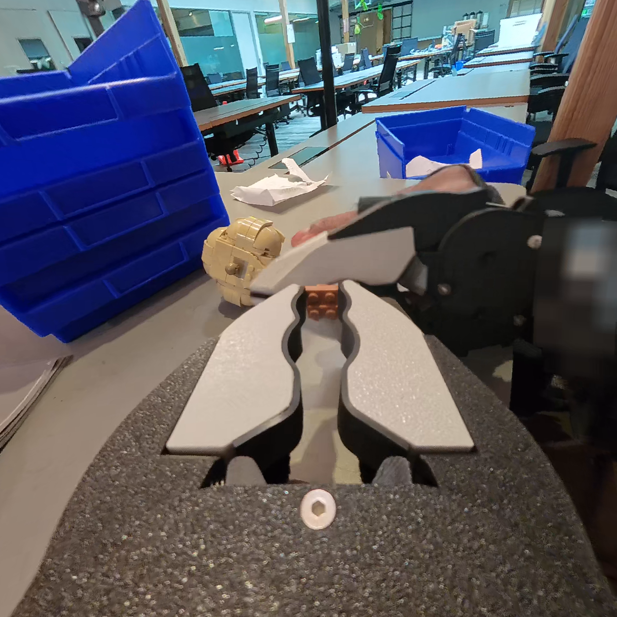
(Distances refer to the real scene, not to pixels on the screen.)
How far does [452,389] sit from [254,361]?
54mm

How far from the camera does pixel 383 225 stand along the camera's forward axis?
135 mm

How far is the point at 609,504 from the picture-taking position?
12.2 centimetres

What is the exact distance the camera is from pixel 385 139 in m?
0.60

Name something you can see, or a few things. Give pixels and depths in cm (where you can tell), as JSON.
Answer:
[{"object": "round tan lego build", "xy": [241, 257], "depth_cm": 24.8}, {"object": "crumpled white paper bag", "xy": [278, 188]}, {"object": "grey table", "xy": [121, 356], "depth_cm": 26.4}, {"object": "small brown studded brick", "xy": [321, 306], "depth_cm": 13.9}]

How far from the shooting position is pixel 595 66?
1.00 meters

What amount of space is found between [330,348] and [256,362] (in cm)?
15.3

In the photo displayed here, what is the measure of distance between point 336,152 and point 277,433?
1075 mm

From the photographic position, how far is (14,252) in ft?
0.74

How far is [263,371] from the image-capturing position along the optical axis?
8.2cm

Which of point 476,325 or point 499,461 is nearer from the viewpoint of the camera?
point 499,461

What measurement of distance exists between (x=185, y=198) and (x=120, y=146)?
6.3 cm

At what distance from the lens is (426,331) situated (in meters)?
0.16

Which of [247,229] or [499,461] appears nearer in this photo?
[499,461]

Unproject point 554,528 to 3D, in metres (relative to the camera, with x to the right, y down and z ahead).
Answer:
(0.043, 0.038, 0.049)

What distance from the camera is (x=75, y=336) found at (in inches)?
11.36

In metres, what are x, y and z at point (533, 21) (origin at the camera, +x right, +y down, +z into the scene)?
(3.390, -4.304, 4.266)

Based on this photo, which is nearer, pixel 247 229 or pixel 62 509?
pixel 62 509
